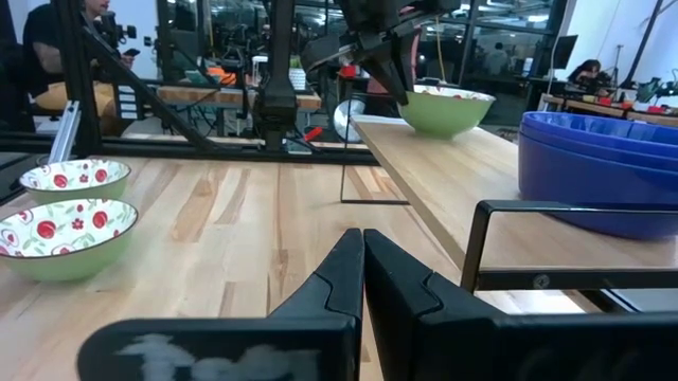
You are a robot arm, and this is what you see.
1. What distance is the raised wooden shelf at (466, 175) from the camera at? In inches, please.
Looks like 11.9 in.
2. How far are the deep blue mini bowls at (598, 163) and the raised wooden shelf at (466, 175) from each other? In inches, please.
Approximately 4.6 in.
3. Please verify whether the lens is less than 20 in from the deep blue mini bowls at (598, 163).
Yep.
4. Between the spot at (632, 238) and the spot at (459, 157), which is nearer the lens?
Looks like the spot at (632, 238).
